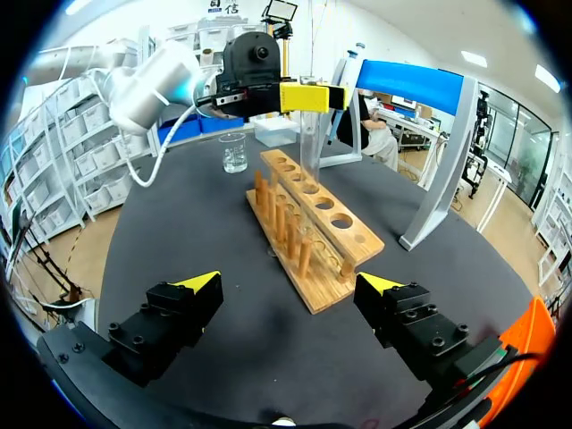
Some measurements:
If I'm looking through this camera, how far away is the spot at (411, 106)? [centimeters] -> 154
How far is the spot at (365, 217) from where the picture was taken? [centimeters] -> 31
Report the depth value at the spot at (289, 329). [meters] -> 0.17
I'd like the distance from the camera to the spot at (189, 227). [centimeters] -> 29
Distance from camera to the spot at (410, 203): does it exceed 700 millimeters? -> No
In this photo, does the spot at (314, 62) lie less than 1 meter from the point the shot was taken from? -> No
